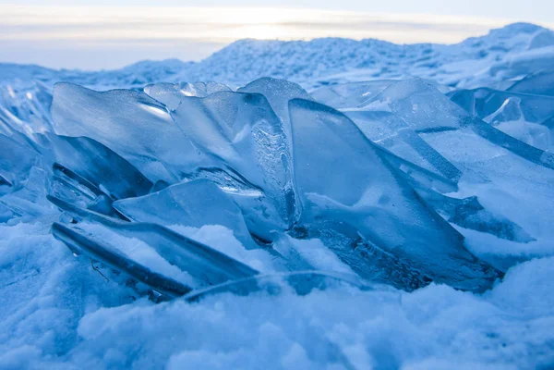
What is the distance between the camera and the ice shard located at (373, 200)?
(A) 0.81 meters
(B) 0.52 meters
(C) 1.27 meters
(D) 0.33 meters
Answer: (C)
